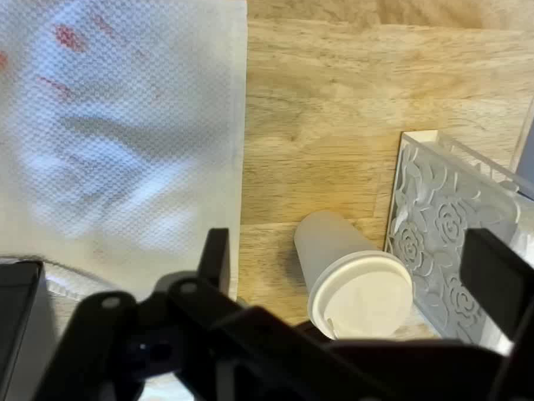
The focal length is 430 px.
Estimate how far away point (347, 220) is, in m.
0.463
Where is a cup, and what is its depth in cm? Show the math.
Pixel: (359, 286)
Edges: (305, 283), (403, 265)
Span in pixels = sqrt((403 - 305)^2 + (283 - 265)^2) = 100 px
Physical span ≈ 8.4 cm
Depth = focal length * physical span / span in pixels = 430 * 8.4 / 100 = 36.1 cm
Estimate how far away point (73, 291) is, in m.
0.410
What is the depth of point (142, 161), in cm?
37.8
